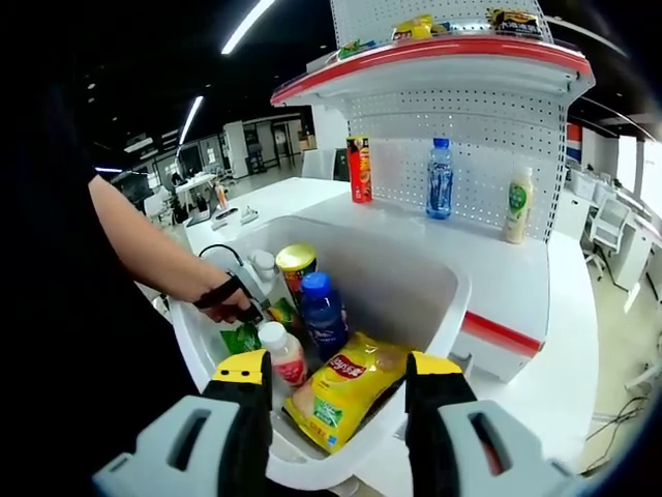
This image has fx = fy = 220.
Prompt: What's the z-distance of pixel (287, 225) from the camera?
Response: roughly 465 mm

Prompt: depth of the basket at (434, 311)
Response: roughly 277 mm

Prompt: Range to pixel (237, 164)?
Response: roughly 6137 mm

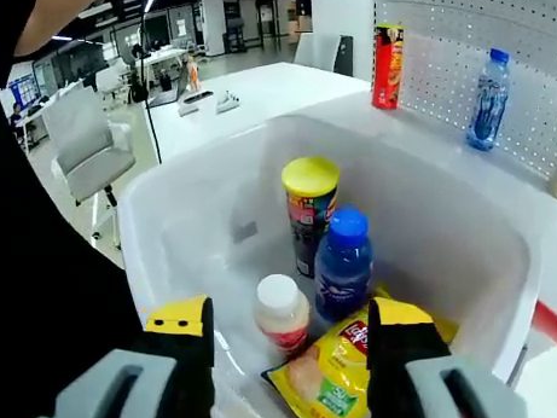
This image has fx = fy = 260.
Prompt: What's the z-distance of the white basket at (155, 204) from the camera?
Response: roughly 315 mm

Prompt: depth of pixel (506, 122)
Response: roughly 355 mm

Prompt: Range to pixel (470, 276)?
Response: roughly 224 mm

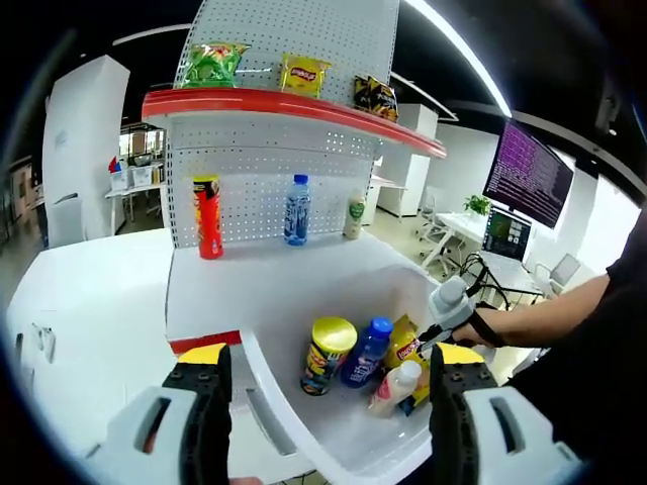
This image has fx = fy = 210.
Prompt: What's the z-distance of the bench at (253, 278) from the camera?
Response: roughly 463 mm

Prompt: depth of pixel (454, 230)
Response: roughly 2103 mm

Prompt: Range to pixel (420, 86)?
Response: roughly 2952 mm

